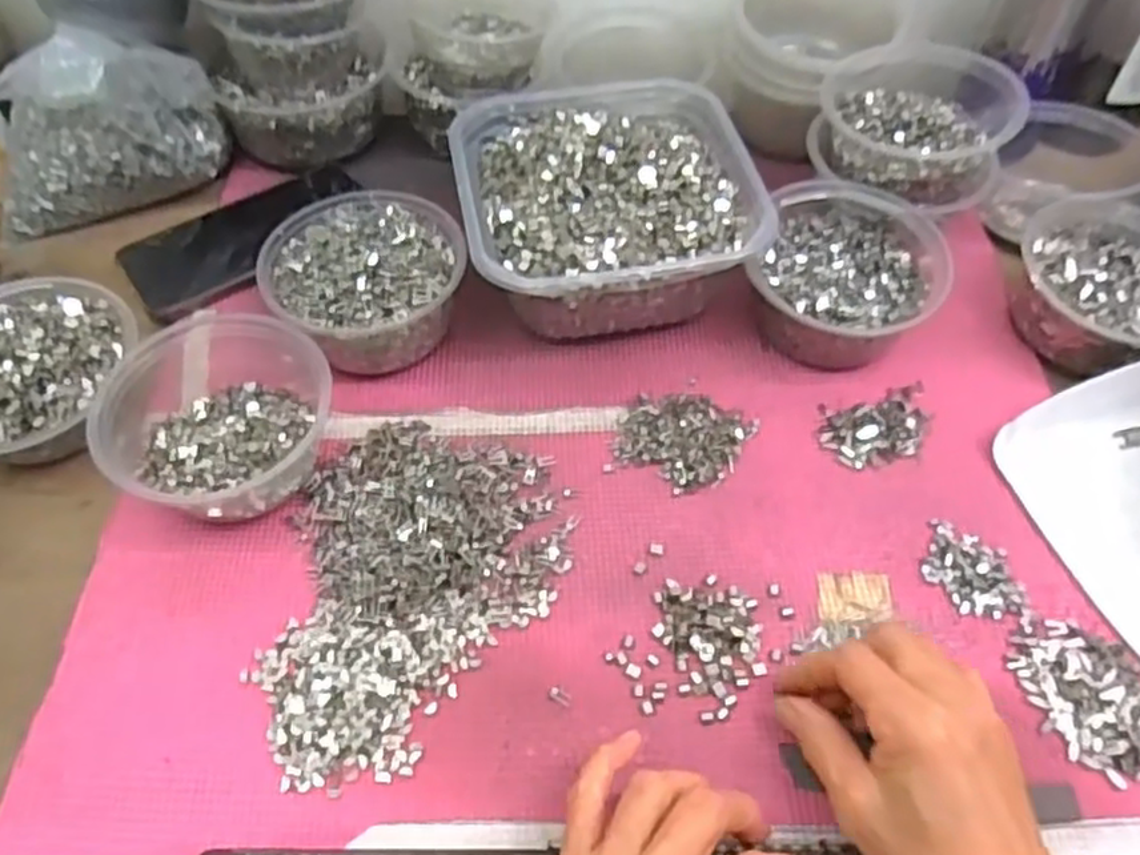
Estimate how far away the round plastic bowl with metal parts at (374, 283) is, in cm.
52.0
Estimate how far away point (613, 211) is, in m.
0.52
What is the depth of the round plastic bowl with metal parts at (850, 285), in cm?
51.9
